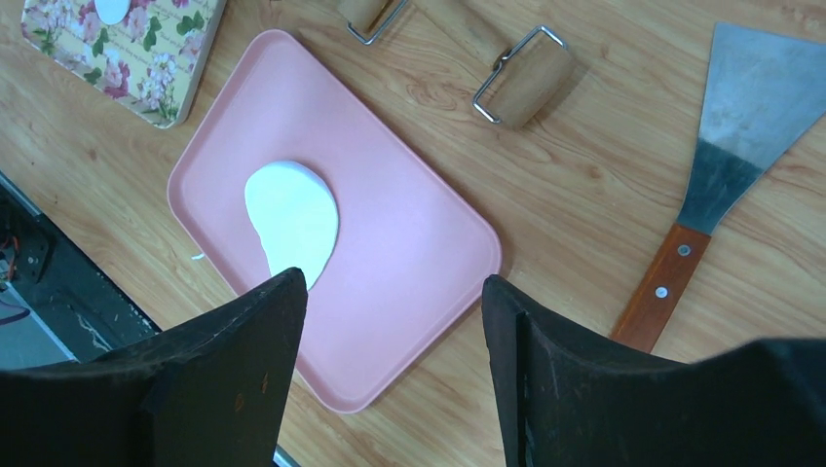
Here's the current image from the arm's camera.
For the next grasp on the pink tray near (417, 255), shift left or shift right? right
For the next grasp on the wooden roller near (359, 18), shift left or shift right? left
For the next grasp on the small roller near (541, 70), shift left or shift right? right
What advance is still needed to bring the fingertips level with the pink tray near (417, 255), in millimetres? 124mm
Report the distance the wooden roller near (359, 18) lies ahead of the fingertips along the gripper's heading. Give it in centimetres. 25.9cm
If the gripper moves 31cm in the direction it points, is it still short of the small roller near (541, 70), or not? no
